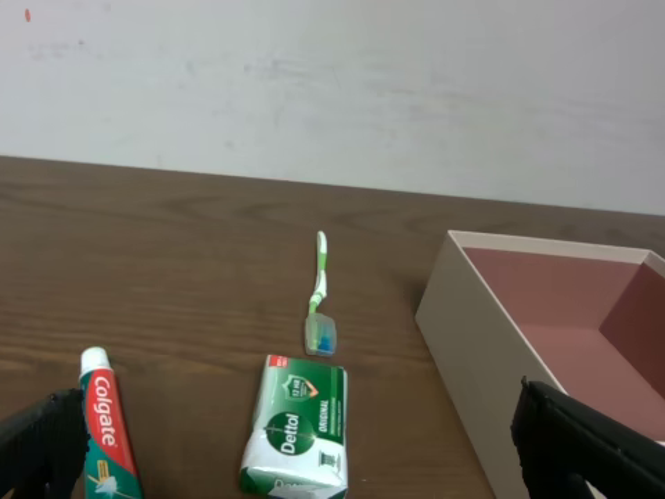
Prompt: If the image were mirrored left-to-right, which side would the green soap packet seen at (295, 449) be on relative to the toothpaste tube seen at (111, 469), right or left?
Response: Left

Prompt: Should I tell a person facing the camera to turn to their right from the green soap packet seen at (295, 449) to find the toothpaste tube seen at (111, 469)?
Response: Yes

